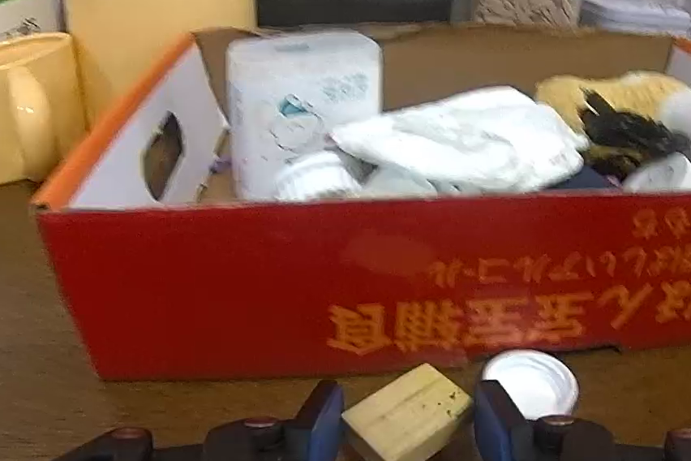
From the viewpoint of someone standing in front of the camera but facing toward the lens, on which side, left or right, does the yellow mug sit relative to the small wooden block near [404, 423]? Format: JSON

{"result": "right"}

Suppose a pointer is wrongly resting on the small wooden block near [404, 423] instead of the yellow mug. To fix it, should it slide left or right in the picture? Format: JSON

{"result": "left"}

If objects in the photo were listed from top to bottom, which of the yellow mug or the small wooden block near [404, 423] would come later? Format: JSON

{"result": "the small wooden block"}

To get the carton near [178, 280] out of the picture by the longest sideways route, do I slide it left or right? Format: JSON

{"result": "right"}

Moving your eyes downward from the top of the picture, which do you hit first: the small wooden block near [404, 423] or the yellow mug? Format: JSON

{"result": "the yellow mug"}

